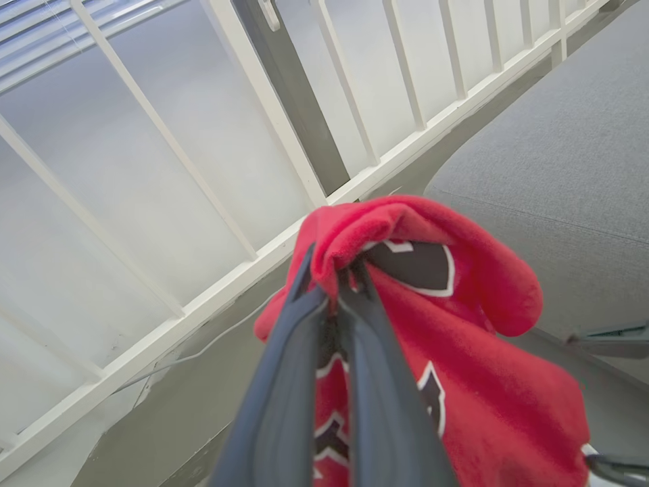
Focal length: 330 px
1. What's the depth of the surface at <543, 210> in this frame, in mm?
Roughly 453 mm.
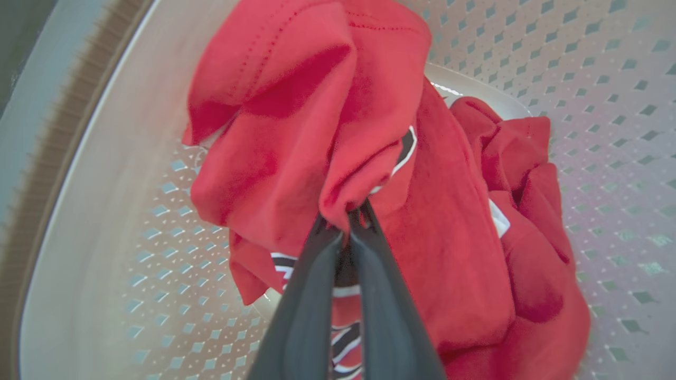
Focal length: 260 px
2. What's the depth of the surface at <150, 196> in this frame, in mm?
Roughly 116 mm.
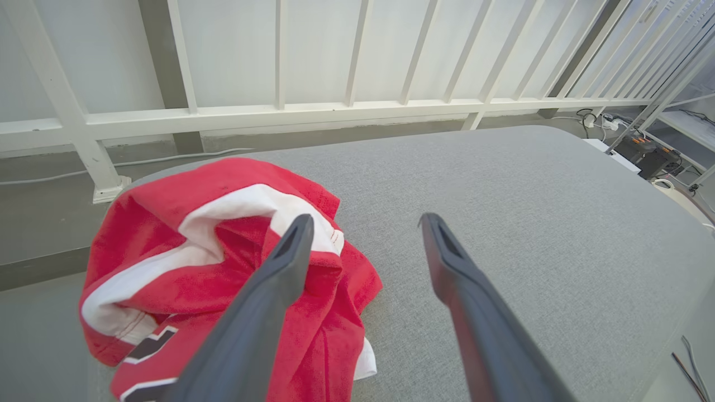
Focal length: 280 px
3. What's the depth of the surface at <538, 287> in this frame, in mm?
Roughly 289 mm.
